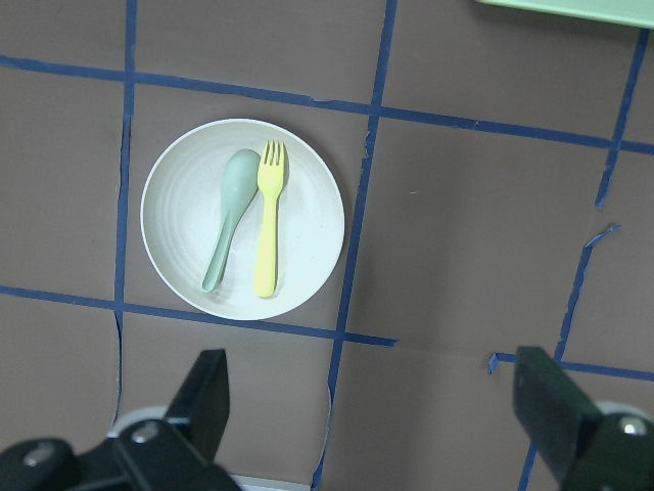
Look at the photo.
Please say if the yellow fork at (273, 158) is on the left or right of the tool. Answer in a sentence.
Relative to the gripper, the yellow fork at (273, 158) is on the left.

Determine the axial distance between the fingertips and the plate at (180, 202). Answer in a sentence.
Along where the gripper points, the separation between its tips and the plate at (180, 202) is 32.8 cm.

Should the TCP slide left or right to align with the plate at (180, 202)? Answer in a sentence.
To center on the plate at (180, 202), the arm must translate left.

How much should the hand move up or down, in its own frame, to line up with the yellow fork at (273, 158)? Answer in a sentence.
For the arm to point straight at the yellow fork at (273, 158), its up/down shift in the gripper frame is 5.7 cm up.

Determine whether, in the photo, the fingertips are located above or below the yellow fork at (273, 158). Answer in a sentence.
The fingertips appear below the yellow fork at (273, 158) in the photo.

